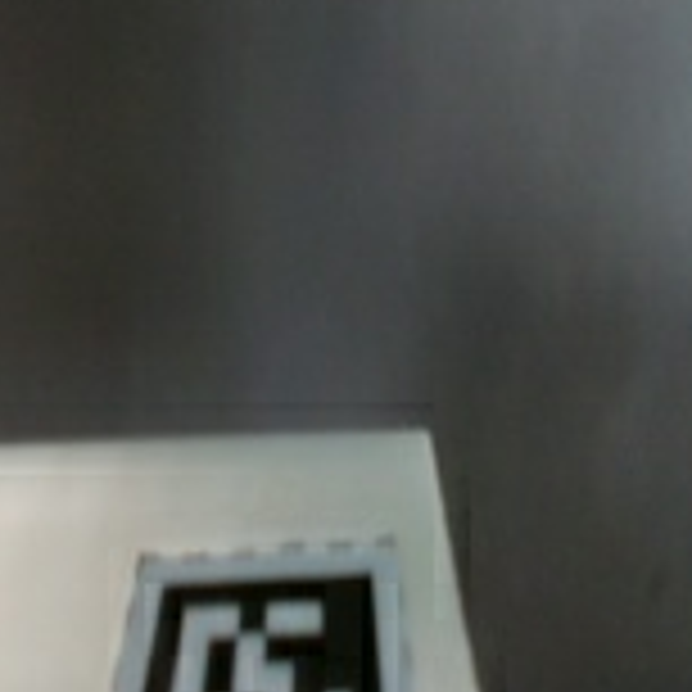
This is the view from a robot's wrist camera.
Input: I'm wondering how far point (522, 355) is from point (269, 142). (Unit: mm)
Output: 58
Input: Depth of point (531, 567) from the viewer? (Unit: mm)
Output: 165
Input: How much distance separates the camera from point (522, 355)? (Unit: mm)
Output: 151
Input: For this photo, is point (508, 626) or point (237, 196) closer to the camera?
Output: point (237, 196)
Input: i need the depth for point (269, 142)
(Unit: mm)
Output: 134
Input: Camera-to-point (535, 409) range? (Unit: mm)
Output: 154
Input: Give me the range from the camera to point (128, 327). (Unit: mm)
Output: 140
